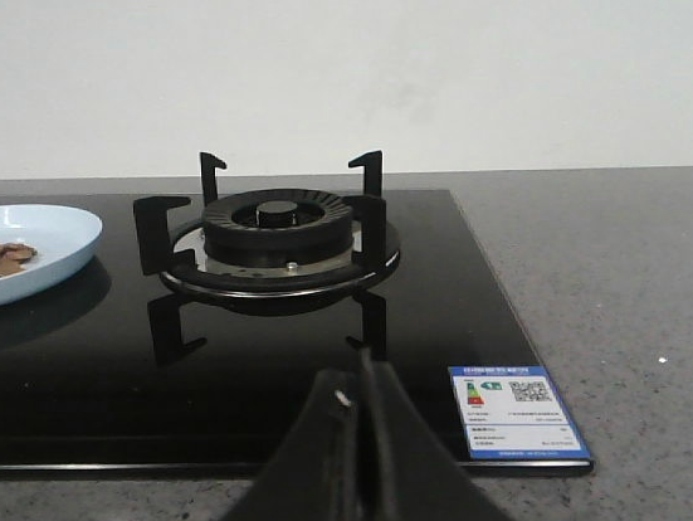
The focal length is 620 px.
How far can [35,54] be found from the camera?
26.86 inches

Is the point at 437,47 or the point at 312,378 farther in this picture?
the point at 437,47

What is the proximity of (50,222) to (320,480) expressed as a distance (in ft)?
1.595

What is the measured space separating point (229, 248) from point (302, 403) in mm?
158

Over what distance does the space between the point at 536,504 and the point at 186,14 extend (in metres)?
0.608

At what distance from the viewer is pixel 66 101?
0.701 metres

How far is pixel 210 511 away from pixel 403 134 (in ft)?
1.787

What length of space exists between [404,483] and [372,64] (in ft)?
2.127

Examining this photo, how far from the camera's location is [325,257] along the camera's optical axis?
1.352 feet

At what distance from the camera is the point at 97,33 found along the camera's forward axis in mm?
672

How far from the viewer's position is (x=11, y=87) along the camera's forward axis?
69.7 centimetres

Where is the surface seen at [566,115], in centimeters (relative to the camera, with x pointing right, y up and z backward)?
(24.6, 16.2, -69.2)

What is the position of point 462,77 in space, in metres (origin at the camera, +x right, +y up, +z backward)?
(0.127, 0.202, -0.680)

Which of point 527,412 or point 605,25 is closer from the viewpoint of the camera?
point 527,412

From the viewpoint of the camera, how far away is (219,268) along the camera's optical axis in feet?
1.318

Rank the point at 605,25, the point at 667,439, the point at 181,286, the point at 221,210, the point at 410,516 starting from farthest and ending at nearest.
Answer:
the point at 605,25 → the point at 221,210 → the point at 181,286 → the point at 667,439 → the point at 410,516

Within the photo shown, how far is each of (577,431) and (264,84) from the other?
541 mm

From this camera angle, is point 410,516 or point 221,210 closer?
point 410,516

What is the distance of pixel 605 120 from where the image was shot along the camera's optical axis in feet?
2.277

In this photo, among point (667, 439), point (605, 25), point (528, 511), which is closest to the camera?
point (528, 511)

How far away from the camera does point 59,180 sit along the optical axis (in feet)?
2.300

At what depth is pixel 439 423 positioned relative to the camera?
26.0 centimetres

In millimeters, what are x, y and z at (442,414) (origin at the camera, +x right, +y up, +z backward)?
(41, -65, -266)
